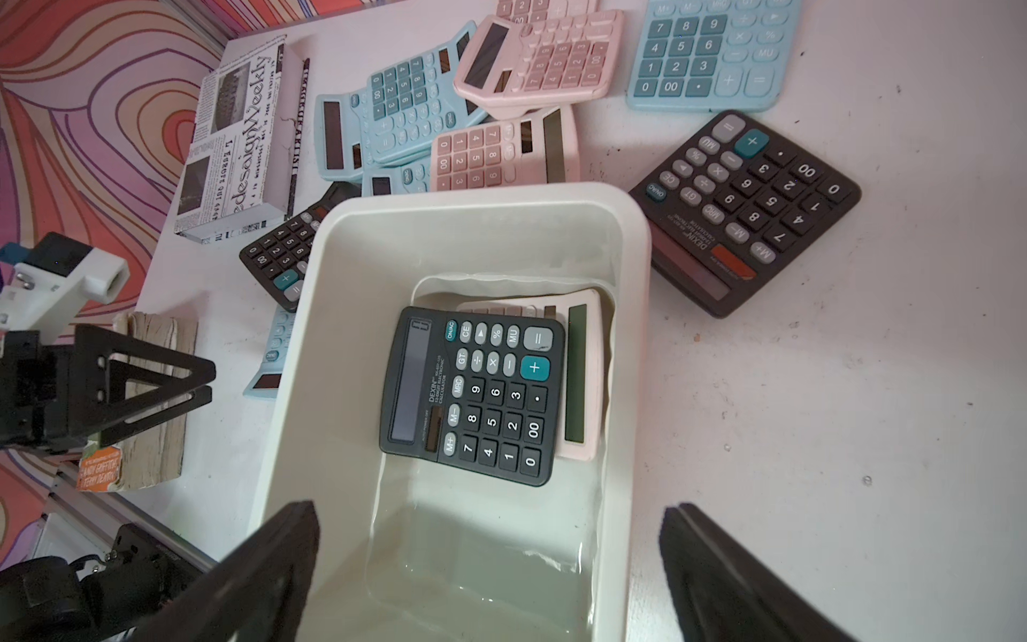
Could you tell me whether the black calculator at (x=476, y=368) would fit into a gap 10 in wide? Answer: Yes.
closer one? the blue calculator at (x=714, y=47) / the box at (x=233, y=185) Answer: The blue calculator.
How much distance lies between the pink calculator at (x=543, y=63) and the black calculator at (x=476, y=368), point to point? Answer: About 10.8 in.
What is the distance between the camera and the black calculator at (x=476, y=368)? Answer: About 11.6 in.
